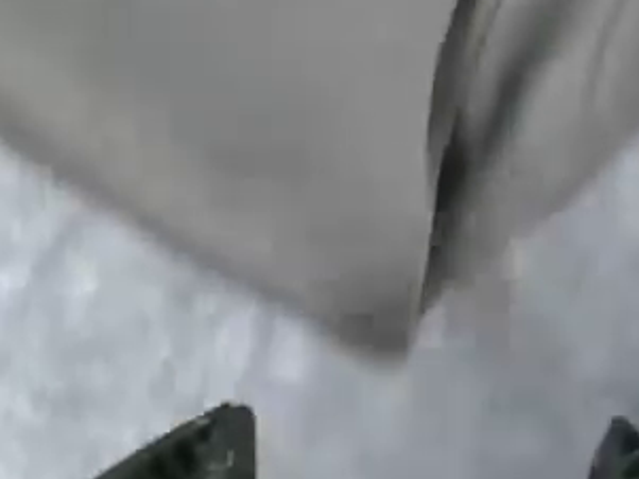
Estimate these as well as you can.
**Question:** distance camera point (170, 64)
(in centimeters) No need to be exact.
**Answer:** 17

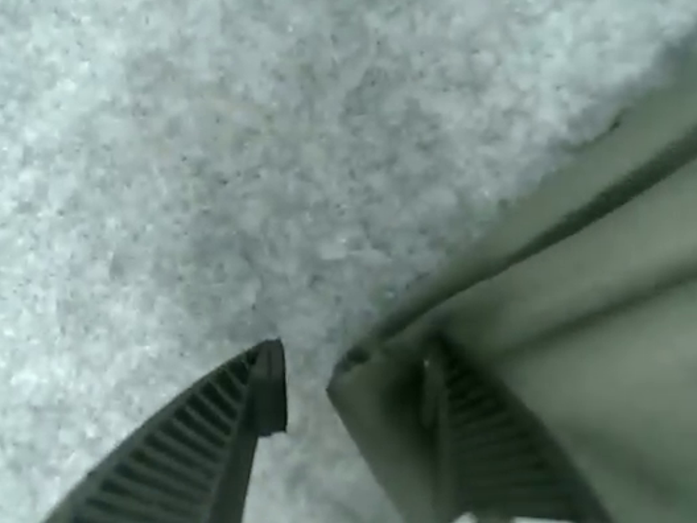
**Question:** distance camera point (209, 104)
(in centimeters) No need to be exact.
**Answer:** 12

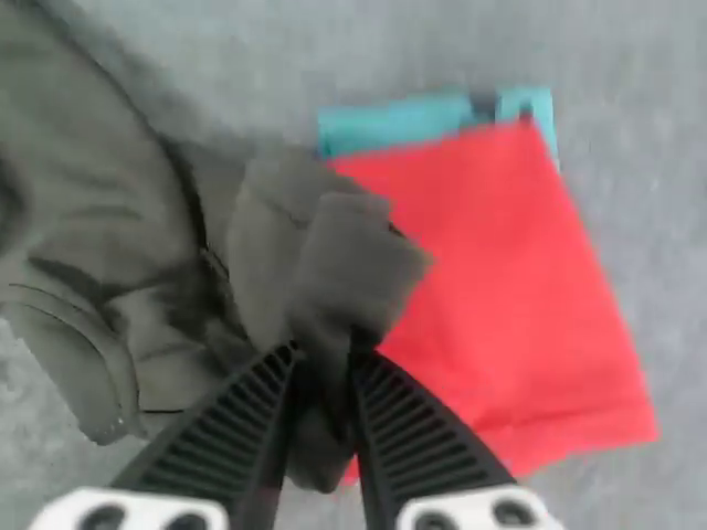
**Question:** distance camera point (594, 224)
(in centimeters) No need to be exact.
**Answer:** 34

